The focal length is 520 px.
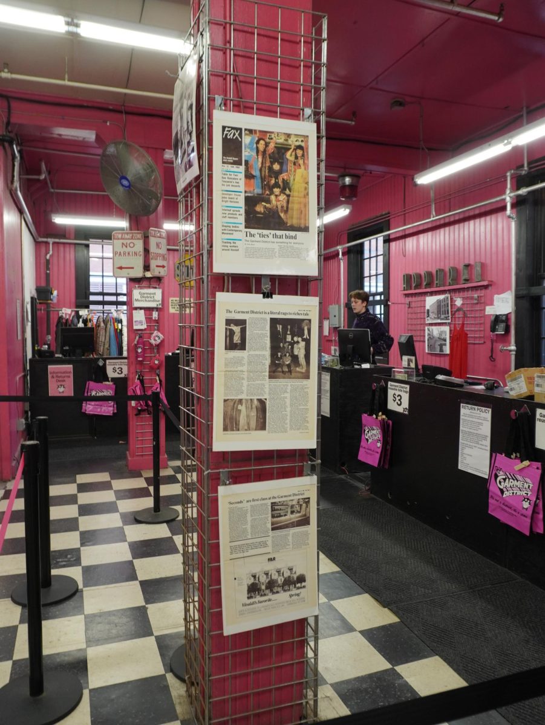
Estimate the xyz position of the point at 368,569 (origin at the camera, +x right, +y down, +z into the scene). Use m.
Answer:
(0.56, 1.22, 3.04)

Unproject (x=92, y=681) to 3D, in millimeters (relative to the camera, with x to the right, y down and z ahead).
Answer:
(-722, 1285, 2080)

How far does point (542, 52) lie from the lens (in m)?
4.70

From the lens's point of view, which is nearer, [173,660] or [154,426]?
[173,660]

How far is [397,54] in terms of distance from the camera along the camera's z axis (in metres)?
4.77

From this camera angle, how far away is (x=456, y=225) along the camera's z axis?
6.80 metres

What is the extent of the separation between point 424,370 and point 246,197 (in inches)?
108

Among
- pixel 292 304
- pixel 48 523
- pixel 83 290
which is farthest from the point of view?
pixel 83 290

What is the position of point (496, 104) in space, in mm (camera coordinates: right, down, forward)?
(2505, -2879, 5777)

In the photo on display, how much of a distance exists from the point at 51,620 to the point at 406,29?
498 centimetres

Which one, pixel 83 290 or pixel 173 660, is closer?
pixel 173 660

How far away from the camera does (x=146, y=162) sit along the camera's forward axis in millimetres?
4520

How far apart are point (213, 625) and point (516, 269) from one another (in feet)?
17.9

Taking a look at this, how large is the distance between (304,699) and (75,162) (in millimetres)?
8253

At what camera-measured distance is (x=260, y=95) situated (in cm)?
162

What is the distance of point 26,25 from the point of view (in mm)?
3389

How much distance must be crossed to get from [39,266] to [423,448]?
8.83 m

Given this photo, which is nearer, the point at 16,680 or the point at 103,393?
the point at 16,680

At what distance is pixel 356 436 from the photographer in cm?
497

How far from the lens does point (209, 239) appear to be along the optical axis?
1.59 meters

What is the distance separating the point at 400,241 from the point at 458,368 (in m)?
2.53

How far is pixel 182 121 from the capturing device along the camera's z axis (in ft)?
5.62

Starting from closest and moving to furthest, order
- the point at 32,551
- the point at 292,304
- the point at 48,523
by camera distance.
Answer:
the point at 292,304, the point at 32,551, the point at 48,523
